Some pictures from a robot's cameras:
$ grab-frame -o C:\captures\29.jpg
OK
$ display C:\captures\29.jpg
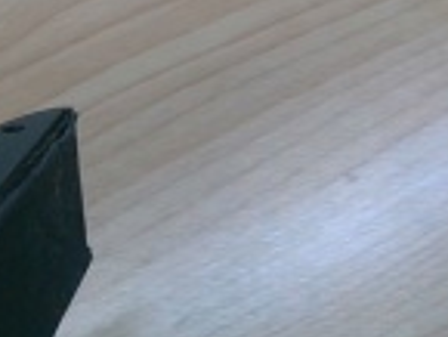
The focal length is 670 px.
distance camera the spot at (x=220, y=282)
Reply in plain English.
Roughly 13.6 centimeters.
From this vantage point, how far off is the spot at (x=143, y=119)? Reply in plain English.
It's 15.6 centimeters away.
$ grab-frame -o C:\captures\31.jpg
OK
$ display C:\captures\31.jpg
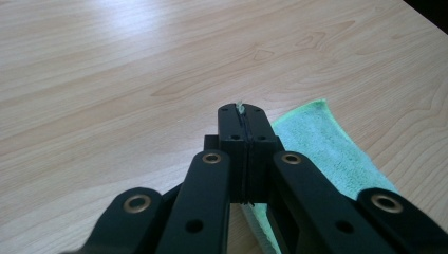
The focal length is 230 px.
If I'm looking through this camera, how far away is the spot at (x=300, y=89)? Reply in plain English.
Looks like 26.1 centimeters.
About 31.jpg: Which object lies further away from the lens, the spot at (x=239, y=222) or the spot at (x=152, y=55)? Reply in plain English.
The spot at (x=152, y=55) is further away.
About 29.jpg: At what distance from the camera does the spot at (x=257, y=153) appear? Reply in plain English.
15.3 centimeters from the camera.
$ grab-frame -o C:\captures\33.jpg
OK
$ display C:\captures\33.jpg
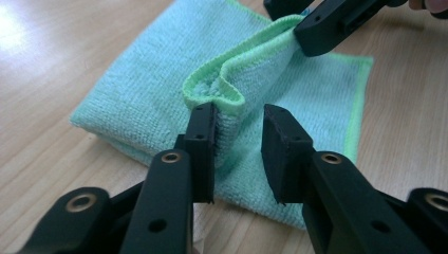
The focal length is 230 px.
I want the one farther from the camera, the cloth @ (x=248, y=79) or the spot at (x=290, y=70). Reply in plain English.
It's the spot at (x=290, y=70).
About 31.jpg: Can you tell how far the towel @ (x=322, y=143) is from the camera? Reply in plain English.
23.1 centimeters or so.
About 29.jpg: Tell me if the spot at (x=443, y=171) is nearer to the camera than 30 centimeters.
yes
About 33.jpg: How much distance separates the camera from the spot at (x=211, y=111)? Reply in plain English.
9.3 centimeters, roughly.
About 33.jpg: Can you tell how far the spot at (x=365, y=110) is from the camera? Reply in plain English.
It's roughly 14.5 centimeters from the lens.
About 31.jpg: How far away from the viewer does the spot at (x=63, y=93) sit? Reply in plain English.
Estimated at 20.4 centimeters.
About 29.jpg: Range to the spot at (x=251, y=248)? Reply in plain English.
The camera is 14.1 centimeters from the spot at (x=251, y=248).
